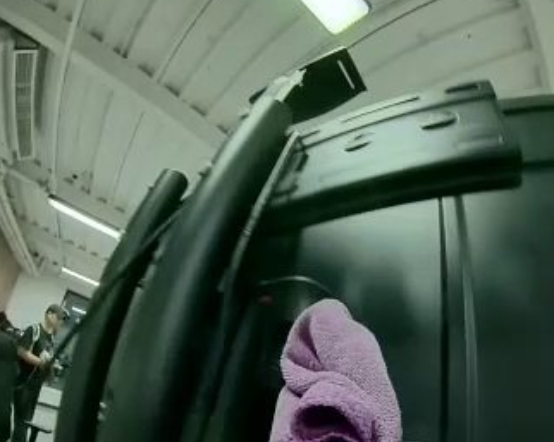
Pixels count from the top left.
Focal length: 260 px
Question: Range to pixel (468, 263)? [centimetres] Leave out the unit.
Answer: 16.8

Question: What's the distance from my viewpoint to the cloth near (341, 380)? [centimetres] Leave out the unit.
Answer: 9.1

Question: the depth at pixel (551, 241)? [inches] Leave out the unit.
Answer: 5.2

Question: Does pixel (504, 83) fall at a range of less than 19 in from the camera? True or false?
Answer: false

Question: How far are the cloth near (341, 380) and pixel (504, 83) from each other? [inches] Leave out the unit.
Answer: 72.2

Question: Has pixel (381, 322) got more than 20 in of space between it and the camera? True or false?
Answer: false

